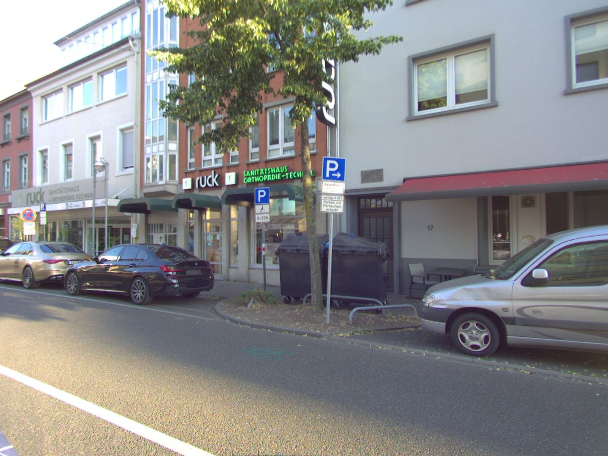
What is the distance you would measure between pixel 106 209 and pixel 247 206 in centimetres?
765

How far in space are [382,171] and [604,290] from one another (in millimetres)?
6571

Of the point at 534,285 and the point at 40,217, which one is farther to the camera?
the point at 40,217

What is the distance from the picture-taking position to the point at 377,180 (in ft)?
34.9

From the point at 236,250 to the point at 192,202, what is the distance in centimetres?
247

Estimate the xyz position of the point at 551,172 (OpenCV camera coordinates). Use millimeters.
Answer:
(5022, -1105, 8144)

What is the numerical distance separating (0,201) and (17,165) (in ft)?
9.44

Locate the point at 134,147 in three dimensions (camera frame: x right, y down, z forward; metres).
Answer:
(-7.27, -3.34, 15.71)

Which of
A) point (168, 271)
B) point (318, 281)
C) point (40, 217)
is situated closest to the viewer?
point (318, 281)

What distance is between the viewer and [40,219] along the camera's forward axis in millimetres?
16096

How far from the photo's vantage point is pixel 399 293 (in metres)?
10.3

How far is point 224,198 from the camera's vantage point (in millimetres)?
11537

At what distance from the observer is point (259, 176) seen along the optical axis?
12506mm

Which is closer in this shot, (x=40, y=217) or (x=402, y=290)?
(x=402, y=290)

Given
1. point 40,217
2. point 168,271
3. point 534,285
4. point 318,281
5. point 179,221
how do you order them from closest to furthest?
point 534,285 < point 318,281 < point 168,271 < point 179,221 < point 40,217

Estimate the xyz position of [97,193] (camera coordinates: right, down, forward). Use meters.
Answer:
(-8.59, -1.41, 15.12)

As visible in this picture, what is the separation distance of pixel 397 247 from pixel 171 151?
923cm

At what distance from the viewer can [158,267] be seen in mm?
8278

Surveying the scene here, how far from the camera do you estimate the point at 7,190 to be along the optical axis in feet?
72.2

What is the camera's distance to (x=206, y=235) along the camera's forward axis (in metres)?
13.7

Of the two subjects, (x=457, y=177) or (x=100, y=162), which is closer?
(x=457, y=177)

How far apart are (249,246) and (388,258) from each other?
601cm

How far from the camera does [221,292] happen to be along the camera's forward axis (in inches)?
437
